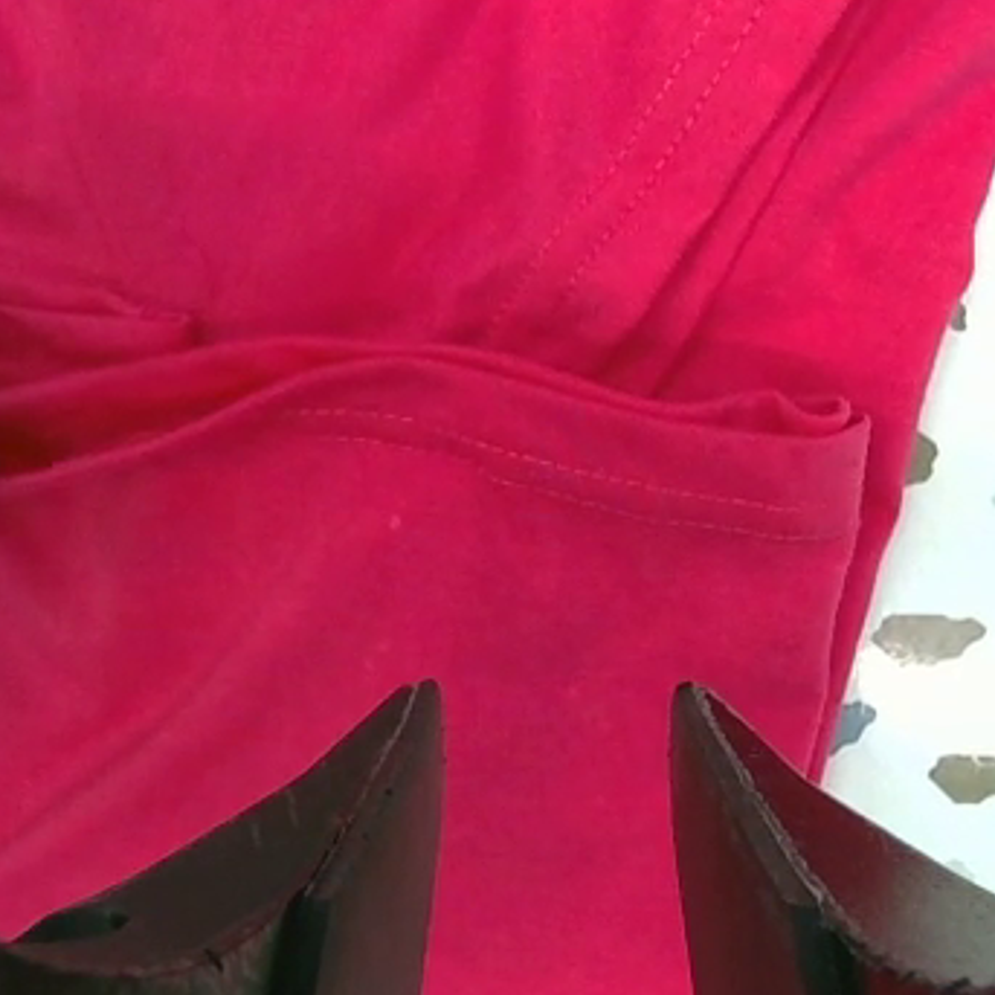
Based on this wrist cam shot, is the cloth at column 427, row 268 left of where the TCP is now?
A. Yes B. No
A

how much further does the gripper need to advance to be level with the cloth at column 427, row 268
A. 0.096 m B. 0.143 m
A

